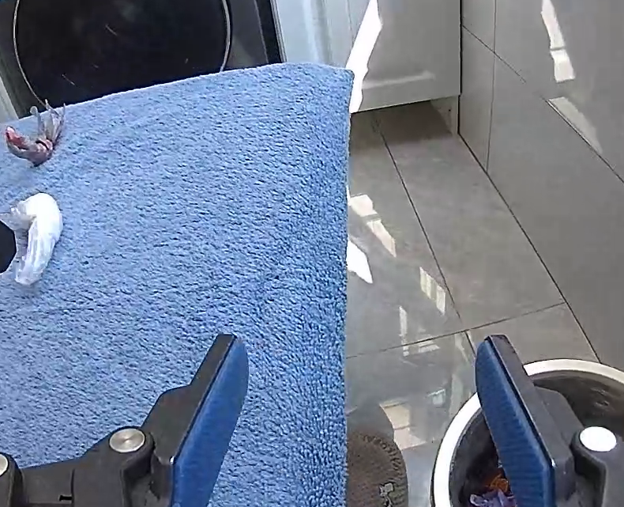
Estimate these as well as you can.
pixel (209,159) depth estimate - 396mm
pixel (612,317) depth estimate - 627mm
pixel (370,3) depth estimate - 922mm
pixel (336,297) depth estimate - 293mm
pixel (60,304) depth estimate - 307mm
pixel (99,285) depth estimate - 313mm
